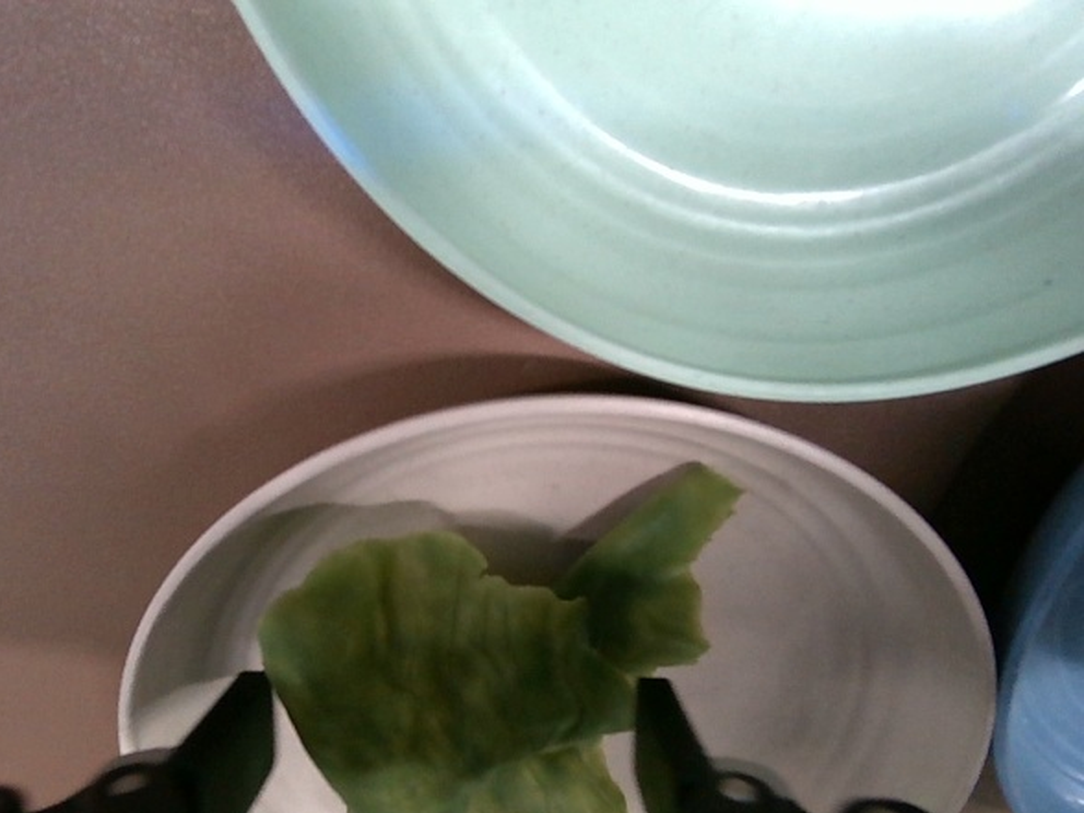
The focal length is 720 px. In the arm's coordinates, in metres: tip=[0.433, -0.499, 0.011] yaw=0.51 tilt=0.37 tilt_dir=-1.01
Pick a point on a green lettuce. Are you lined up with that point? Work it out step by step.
Green lettuce: pixel (459, 701)
Going straight down, the gripper lands at: (455, 720)
Gap right in the image: about 0.003 m
Gap up in the image: about 0.026 m
Image right, in the arm's axes = (cos(yaw), sin(yaw)) = (cos(0.51), sin(0.51)) = (0.873, 0.488)
Image up, in the arm's axes = (-sin(yaw), cos(yaw)) = (-0.488, 0.873)
Move = gap right * image right + gap up * image up = 0.003 * (0.873, 0.488) + 0.026 * (-0.488, 0.873) = (-0.010, 0.024) m
Target = tip + move = (0.433, -0.499) + (-0.010, 0.024) = (0.423, -0.475) m
Length of the move = sqrt((-0.010)^2 + 0.024^2) = 0.026 m
Lined up (within 0.02 m)? 0.026 >= 0.02, so no
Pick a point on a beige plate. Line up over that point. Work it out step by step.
Beige plate: pixel (826, 553)
Going straight down, the gripper lands at: (455, 720)
Gap right in the image: about 0.083 m
Gap up in the image: about 0.038 m
Image right, in the arm's axes = (cos(yaw), sin(yaw)) = (cos(0.51), sin(0.51)) = (0.873, 0.488)
Image up, in the arm's axes = (-sin(yaw), cos(yaw)) = (-0.488, 0.873)
Move = gap right * image right + gap up * image up = 0.083 * (0.873, 0.488) + 0.038 * (-0.488, 0.873) = (0.054, 0.074) m
Target = tip + move = (0.433, -0.499) + (0.054, 0.074) = (0.487, -0.425) m
Length of the move = sqrt(0.054^2 + 0.074^2) = 0.092 m
Lined up already (within 0.02 m)? 0.092 >= 0.02, so no
